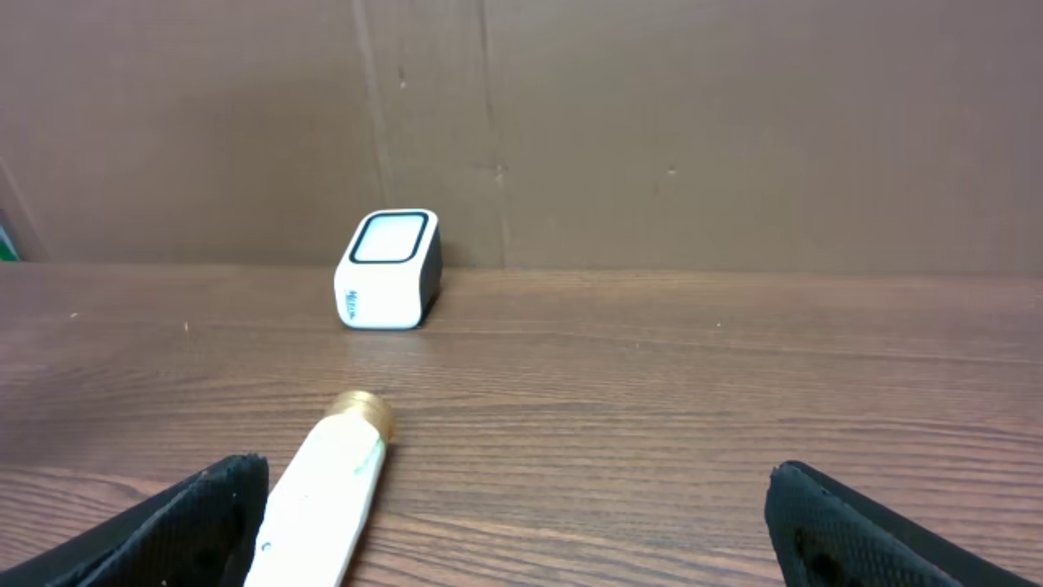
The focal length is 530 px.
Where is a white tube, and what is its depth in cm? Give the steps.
Location: (316, 511)
Endpoints: (280, 481), (369, 508)
Size in the image = √((369 − 280)² + (508 − 481)²) = 93 px
Actual size ≈ 5.5 cm
Depth = focal length × actual size ÷ size in the image = 530 × 5.5 ÷ 93 = 31.3 cm
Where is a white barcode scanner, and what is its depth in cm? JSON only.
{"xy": [388, 269], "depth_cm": 52.3}
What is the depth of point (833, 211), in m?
0.558
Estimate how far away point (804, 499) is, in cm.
8.2
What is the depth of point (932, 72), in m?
0.487
